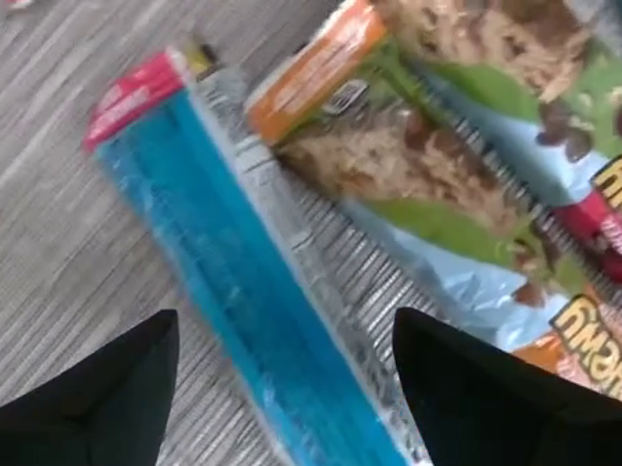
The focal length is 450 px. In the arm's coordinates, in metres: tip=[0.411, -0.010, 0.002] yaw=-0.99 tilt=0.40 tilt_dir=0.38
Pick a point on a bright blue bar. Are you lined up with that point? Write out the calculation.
Bright blue bar: at (237, 317)
Going straight down, the gripper lands at: (288, 326)
Error right in the image ≈ -0.013 m
Error up in the image ≈ 0.004 m
Image right, in the arm's axes = (cos(yaw), sin(yaw)) = (cos(-0.99), sin(-0.99)) = (0.549, -0.836)
Image up, in the arm's axes = (-sin(yaw), cos(yaw)) = (0.836, 0.549)
Move = error right * image right + error up * image up = -0.013 * (0.549, -0.836) + 0.004 * (0.836, 0.549) = (-0.004, 0.013) m
Target = tip + move = (0.411, -0.010) + (-0.004, 0.013) = (0.407, 0.003) m
Length of the move = sqrt((-0.004)^2 + 0.013^2) = 0.014 m
Lined up (within 0.02 m)? 0.014 < 0.02, so yes
